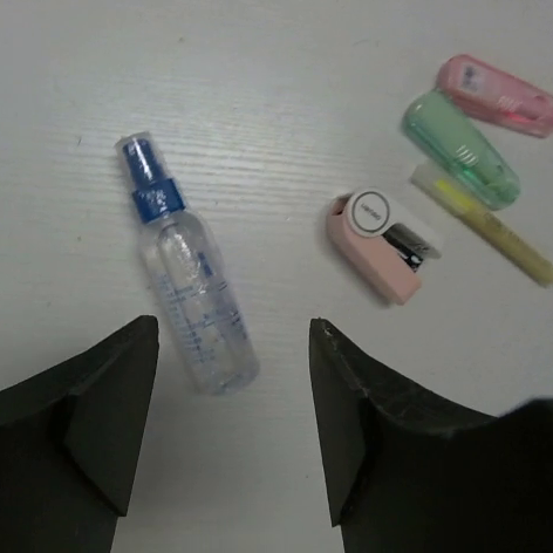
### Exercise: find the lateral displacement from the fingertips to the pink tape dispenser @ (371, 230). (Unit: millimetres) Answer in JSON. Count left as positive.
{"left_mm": -69}

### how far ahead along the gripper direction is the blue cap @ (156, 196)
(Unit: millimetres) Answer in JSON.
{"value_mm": 84}

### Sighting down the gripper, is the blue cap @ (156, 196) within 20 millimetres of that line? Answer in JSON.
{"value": false}

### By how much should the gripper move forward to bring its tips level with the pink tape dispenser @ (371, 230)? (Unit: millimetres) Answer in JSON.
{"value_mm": 87}

